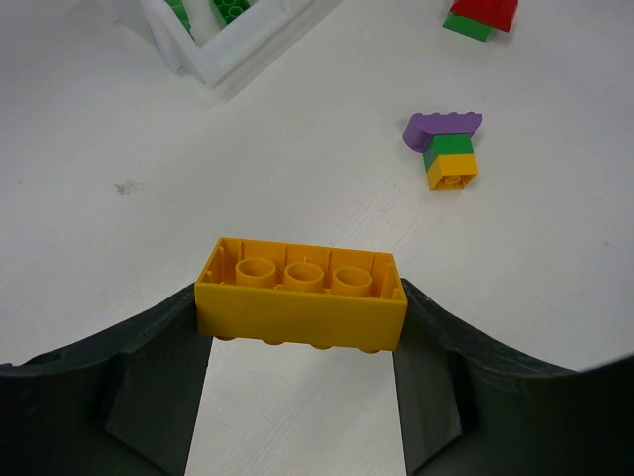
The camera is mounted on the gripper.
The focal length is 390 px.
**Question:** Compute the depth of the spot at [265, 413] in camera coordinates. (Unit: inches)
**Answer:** 11.0 inches

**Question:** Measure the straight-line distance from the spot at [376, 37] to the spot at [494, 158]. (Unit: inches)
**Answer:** 6.7 inches

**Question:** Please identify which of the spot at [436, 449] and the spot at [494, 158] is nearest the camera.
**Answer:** The spot at [436, 449]

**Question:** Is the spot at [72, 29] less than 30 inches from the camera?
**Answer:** Yep

